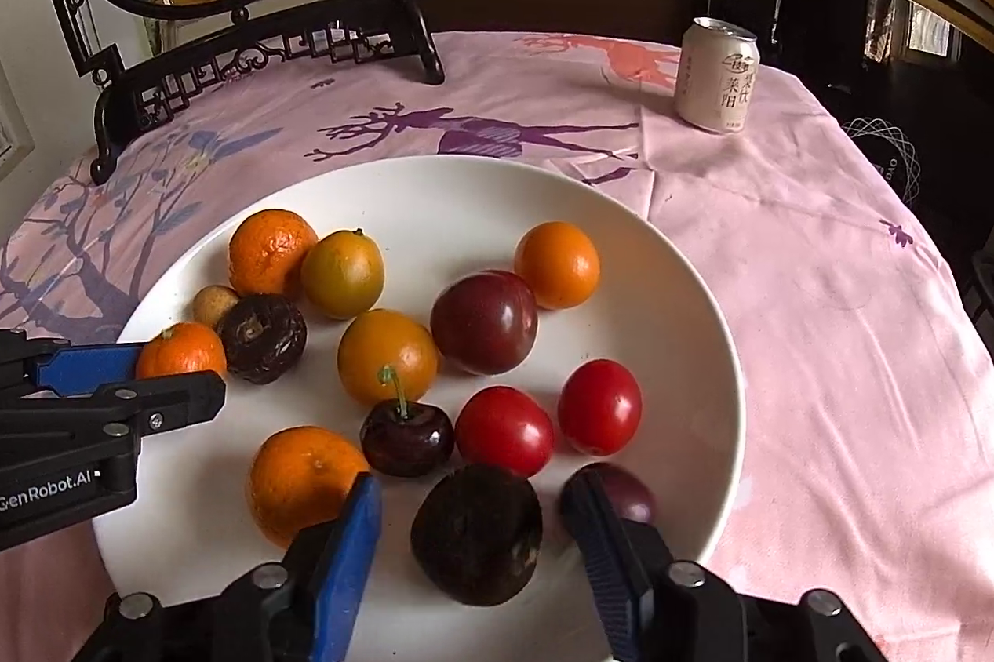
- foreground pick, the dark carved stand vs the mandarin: mandarin
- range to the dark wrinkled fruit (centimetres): 11
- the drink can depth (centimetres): 29
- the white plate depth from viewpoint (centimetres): 24
